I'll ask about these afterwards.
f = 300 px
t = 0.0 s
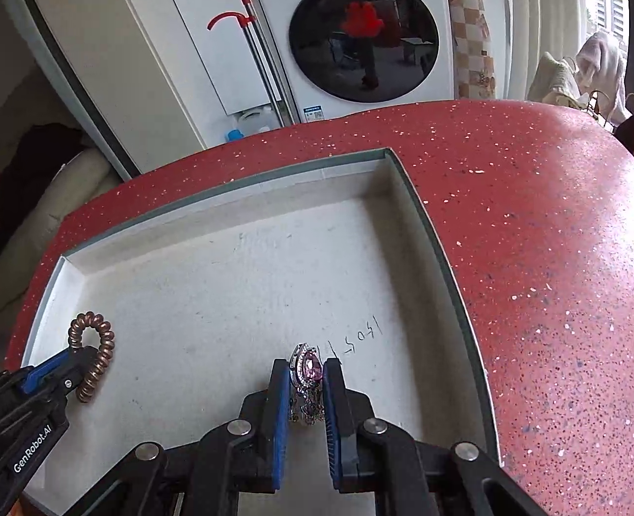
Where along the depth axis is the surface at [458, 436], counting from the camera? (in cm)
Close to 9.4 cm.
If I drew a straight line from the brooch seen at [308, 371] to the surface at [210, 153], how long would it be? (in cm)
I get 27.6 cm.
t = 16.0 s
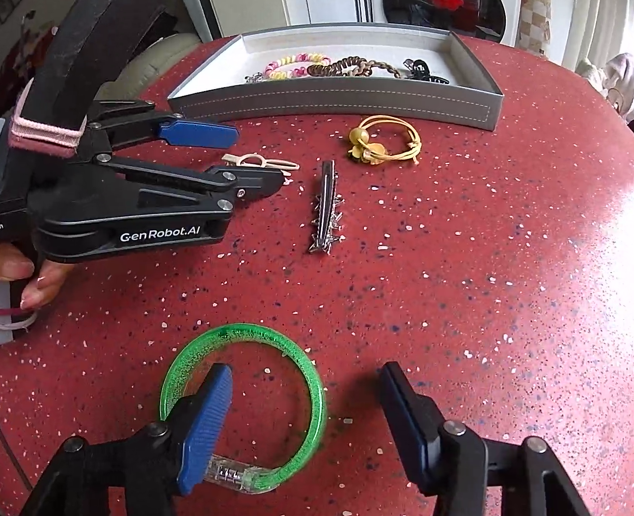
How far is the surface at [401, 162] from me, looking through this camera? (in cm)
Estimated at 19.2 cm.
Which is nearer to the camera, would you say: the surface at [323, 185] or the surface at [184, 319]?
The closer one is the surface at [184, 319].
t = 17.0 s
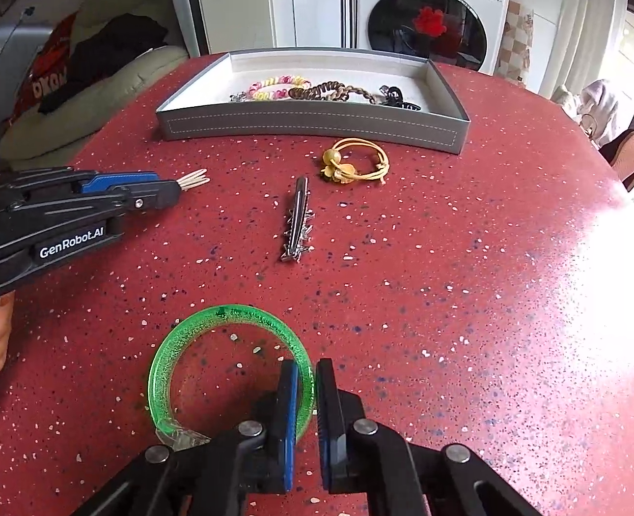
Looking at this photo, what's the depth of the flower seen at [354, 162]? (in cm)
23.2 cm.
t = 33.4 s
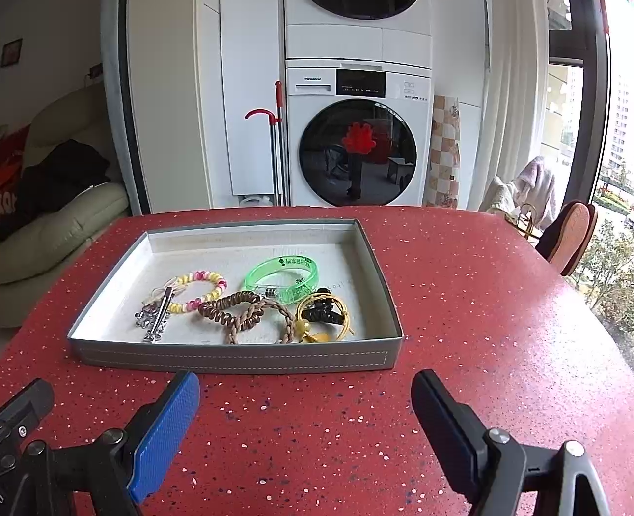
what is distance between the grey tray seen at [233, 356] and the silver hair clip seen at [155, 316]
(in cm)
It's about 11.7 cm.
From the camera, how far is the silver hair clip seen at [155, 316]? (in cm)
Maybe 26.5 cm.
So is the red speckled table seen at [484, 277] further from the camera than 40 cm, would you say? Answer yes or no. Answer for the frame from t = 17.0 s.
No.
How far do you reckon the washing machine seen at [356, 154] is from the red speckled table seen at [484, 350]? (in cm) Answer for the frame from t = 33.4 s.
About 110.1 cm.
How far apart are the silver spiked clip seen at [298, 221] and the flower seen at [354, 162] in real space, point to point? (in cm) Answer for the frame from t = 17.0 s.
Around 8.3 cm, point to point.
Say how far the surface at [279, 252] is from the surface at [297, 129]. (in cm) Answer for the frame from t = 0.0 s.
17.1 cm
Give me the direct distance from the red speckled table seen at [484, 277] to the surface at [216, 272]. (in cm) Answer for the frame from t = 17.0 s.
Roughly 16.3 cm in a straight line.
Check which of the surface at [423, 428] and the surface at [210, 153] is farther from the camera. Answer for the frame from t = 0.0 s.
The surface at [210, 153], it's more distant.
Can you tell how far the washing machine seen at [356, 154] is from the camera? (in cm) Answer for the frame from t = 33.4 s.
121.2 cm or so.
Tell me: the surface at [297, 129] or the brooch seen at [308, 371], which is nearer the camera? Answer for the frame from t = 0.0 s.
The nearer one is the brooch seen at [308, 371].
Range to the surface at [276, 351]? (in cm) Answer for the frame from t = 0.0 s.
14.3 cm or so.
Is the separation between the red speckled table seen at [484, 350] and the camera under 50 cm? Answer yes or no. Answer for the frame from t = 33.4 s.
Yes.
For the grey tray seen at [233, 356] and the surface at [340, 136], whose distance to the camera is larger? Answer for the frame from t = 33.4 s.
I think the surface at [340, 136].
